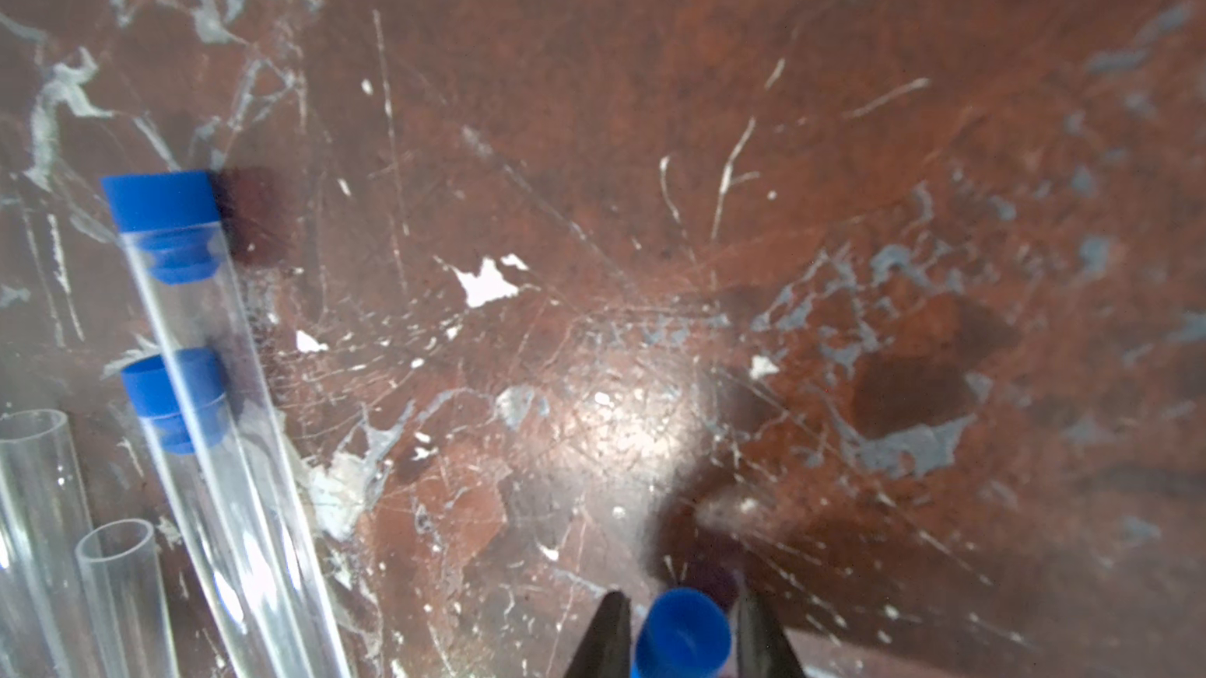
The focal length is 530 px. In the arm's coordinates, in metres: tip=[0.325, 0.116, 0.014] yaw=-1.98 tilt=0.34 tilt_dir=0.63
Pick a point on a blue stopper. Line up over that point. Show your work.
Blue stopper: at (679, 646)
Where the gripper would land: (688, 598)
Error right in the image ~ 0.000 m
Error up in the image ~ -0.005 m
Image right, in the arm's axes = (cos(yaw), sin(yaw)) = (cos(-1.98), sin(-1.98)) = (-0.398, -0.917)
Image up, in the arm's axes = (-sin(yaw), cos(yaw)) = (0.917, -0.398)
Move = error right * image right + error up * image up = 0.000 * (-0.398, -0.917) + (-0.005) * (0.917, -0.398) = (-0.005, 0.002) m
New position = tip + move = (0.325, 0.116) + (-0.005, 0.002) = (0.320, 0.118) m
Length of the move = sqrt((-0.005)**2 + 0.002**2) = 0.005 m
Lined up to begin with (within 0.02 m)? 0.005 < 0.02, so yes
